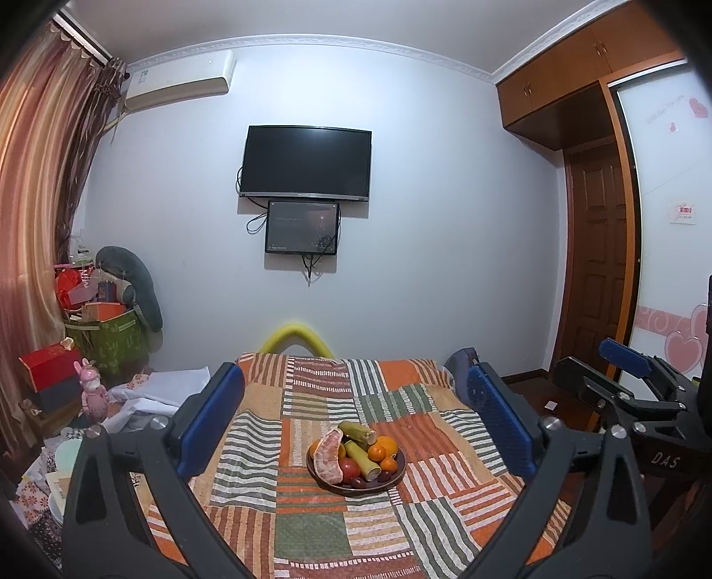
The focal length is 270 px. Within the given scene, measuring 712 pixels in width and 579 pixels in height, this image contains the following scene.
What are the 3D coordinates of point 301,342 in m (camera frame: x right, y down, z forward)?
(-0.325, 0.322, 1.557)

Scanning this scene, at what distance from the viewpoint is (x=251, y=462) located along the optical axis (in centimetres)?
41.5

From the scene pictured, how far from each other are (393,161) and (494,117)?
996mm

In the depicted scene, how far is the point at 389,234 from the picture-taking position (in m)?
1.59

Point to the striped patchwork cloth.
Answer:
[311,525]

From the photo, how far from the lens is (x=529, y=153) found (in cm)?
170.4

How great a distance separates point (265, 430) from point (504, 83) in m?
2.51

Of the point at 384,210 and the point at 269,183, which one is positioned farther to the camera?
the point at 384,210

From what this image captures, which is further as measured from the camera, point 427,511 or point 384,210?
point 384,210

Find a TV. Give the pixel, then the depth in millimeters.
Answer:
[307,162], 1383 millimeters

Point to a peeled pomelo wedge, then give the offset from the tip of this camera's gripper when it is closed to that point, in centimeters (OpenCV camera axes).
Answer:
(327,454), offset (-5.0, 25.4, 27.6)

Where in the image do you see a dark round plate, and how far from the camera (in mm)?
(398, 476), 404 mm

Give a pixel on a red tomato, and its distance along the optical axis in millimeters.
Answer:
[349,468], 399 millimeters

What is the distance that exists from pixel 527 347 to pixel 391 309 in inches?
50.78

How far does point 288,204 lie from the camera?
1.39m

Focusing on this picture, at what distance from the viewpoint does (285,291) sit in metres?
1.53

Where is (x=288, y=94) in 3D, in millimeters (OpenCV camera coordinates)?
(-429, -1206, 1368)

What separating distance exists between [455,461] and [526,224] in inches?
74.27

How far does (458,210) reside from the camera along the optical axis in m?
1.64

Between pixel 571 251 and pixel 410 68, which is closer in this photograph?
pixel 410 68

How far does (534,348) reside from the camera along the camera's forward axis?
6.346ft

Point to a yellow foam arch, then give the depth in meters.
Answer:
(296, 340), 1.550 meters

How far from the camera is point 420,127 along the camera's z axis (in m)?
1.53
